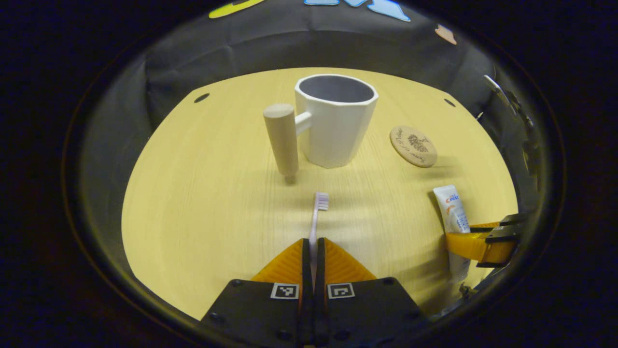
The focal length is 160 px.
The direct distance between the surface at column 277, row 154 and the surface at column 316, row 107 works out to 6 centimeters.
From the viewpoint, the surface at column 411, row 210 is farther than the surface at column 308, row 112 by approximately 3 centimeters.
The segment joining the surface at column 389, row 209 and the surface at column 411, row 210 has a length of 3 centimeters.
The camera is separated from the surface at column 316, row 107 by 12 centimeters.
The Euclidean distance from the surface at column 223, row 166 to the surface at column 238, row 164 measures 3 centimeters.
